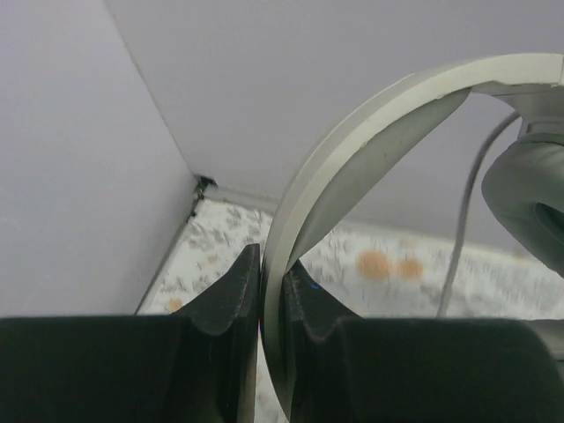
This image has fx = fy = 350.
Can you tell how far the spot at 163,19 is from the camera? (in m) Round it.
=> 0.31 metres
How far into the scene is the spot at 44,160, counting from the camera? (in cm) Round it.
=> 29 centimetres
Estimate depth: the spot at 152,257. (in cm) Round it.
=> 44 centimetres
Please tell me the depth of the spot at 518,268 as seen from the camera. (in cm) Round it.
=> 38 centimetres
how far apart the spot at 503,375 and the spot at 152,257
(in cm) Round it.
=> 45 centimetres
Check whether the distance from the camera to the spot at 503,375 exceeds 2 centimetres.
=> Yes
